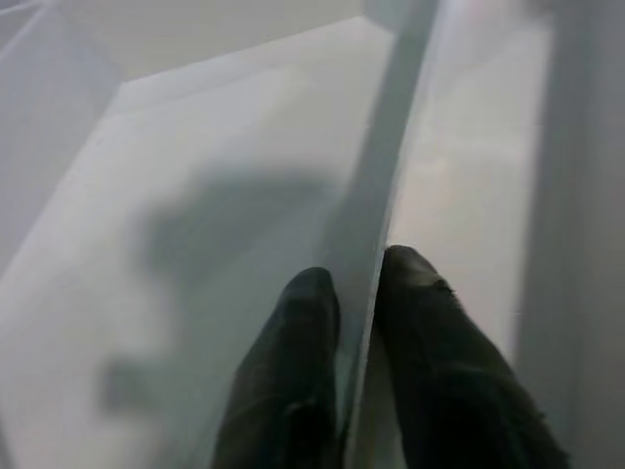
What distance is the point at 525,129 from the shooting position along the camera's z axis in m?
0.131

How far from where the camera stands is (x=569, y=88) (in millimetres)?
137

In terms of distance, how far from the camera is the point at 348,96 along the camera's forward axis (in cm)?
15.9

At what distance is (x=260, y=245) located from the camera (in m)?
0.130

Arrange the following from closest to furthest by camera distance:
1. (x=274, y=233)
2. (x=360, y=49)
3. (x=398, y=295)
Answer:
(x=398, y=295), (x=274, y=233), (x=360, y=49)

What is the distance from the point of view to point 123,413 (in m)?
0.107

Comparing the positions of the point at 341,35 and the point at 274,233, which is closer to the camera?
the point at 274,233

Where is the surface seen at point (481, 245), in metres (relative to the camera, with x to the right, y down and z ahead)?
(0.046, 0.002, 0.112)

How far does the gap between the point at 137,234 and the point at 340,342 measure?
0.331ft

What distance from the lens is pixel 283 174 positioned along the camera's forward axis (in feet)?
0.477

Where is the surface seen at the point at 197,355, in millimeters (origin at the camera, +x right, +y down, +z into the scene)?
(-34, 33, 110)

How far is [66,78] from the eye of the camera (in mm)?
200

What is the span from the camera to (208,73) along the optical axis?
203mm

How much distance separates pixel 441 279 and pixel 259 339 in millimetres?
37

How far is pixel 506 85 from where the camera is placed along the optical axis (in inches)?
5.67

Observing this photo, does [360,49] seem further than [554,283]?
Yes

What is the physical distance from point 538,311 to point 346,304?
0.047 metres

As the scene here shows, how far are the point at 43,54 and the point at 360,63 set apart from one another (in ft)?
0.513

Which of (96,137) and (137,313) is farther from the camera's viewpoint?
(96,137)

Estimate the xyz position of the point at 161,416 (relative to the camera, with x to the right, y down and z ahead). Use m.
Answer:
(-0.042, 0.047, 0.103)

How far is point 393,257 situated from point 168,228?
9.3cm

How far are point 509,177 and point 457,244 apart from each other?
0.030 m

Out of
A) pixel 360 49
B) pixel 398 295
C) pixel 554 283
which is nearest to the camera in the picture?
pixel 398 295
